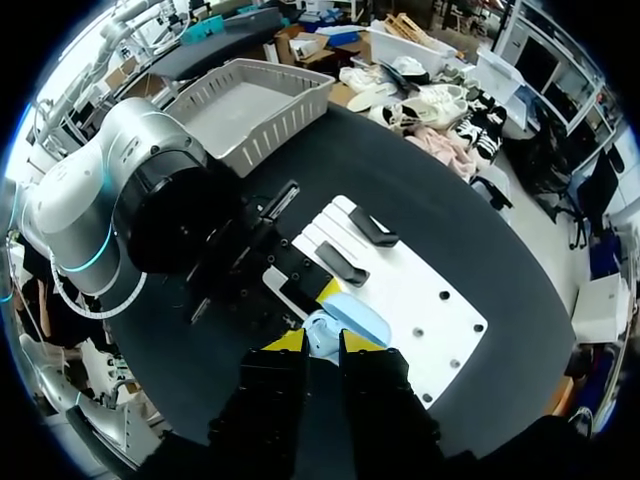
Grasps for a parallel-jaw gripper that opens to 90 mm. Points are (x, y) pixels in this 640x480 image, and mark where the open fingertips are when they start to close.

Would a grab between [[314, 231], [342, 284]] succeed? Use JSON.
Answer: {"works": false, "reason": "finger_hits_object"}

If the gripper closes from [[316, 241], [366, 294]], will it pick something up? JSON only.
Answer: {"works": true}

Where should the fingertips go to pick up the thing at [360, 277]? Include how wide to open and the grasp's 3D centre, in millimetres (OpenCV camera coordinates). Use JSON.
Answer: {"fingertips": [[329, 280], [351, 254]], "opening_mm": 42, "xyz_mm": [20, 20, 256]}

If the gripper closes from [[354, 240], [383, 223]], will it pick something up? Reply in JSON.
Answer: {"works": true}

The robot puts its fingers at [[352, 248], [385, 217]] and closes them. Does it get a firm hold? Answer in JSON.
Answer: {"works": true}

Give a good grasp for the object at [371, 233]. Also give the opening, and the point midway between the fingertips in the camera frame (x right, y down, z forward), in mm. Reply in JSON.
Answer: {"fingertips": [[360, 244], [380, 221]], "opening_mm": 43, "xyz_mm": [59, -24, 266]}

